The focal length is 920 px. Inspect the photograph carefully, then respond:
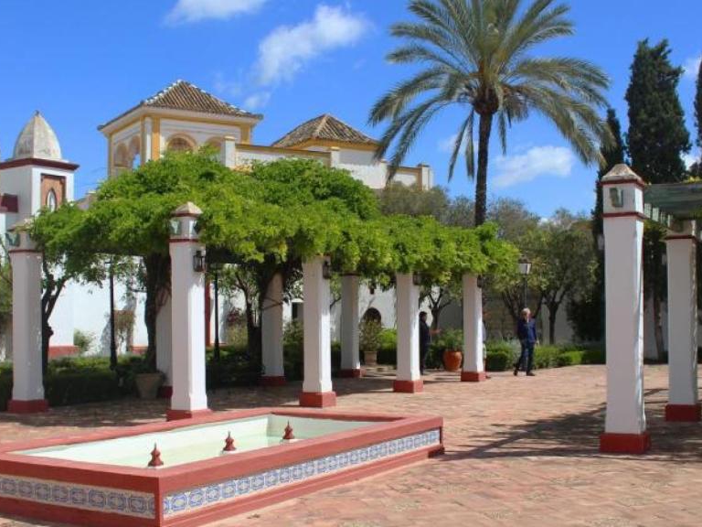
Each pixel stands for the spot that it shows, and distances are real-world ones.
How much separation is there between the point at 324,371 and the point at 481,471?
7609 mm

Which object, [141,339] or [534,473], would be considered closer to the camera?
[534,473]

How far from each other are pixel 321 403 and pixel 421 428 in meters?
6.34

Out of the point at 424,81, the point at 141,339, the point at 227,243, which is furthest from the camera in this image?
the point at 141,339

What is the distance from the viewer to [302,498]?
9063mm

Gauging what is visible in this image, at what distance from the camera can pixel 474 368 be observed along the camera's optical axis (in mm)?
23919

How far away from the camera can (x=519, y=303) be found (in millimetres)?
40649

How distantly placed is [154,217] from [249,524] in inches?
347

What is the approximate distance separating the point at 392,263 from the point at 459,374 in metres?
8.66

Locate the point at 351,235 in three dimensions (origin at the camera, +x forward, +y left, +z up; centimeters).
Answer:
(1775, -1, 54)

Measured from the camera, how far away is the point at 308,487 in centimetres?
925

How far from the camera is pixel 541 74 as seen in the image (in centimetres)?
2420

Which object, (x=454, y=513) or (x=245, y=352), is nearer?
(x=454, y=513)

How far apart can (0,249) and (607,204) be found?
24.0m

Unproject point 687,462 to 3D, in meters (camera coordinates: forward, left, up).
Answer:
(10.92, -3.99, -2.35)

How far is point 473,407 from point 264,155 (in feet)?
70.8

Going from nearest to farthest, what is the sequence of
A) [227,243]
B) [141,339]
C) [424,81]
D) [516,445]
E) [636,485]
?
[636,485] < [516,445] < [227,243] < [424,81] < [141,339]

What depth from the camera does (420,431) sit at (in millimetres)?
11491

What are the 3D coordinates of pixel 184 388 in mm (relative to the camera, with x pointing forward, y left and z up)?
(15636, 2827, -2115)

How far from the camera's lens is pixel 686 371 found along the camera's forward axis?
14729 mm

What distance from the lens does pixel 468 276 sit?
78.3 ft

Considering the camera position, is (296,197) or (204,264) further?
(296,197)

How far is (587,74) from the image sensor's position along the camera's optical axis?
24.6 metres
